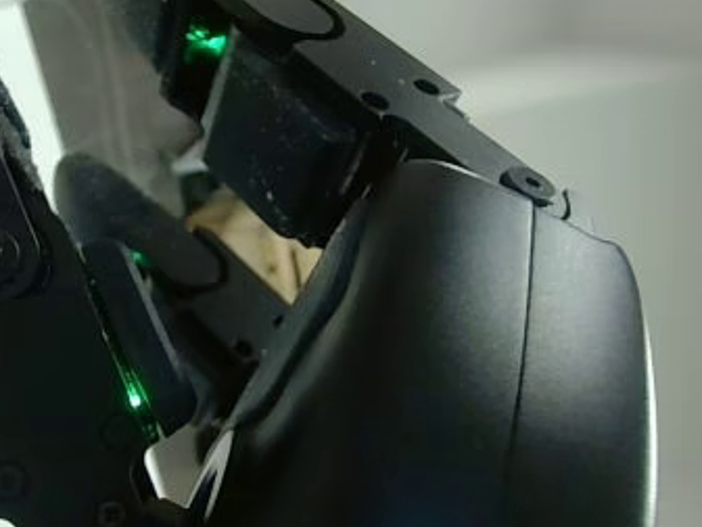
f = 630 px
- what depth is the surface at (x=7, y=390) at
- 6.3 centimetres
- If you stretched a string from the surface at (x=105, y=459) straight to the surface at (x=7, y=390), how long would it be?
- 1.4 centimetres
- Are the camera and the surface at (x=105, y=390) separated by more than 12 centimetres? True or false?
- false
